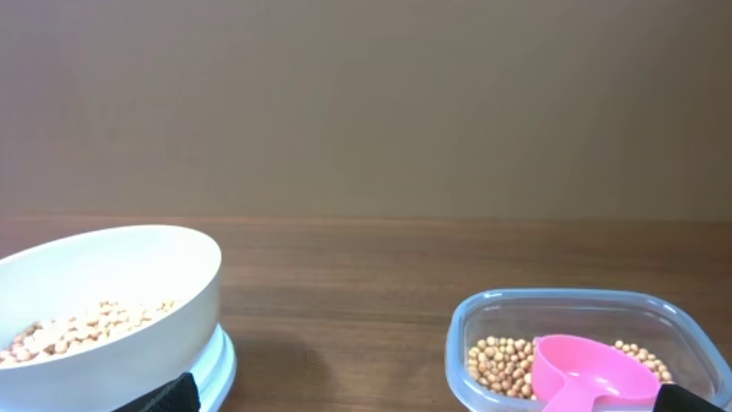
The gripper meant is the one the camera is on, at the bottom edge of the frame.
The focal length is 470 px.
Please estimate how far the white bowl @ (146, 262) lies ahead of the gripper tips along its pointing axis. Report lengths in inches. Roughly 10.3 in.
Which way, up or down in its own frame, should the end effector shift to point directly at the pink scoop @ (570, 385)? To aim directly at the pink scoop @ (570, 385), the end effector must shift, in its own frame, down.
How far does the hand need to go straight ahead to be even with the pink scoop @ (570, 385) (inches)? I'd say 4.9 in.
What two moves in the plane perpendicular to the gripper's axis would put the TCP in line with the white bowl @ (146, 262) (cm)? To center the white bowl @ (146, 262) on the tool axis, the gripper moves 22.9 cm to the left and 10.8 cm down.
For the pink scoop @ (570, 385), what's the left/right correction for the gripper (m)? 0.077 m to the right to line up with the pink scoop @ (570, 385).
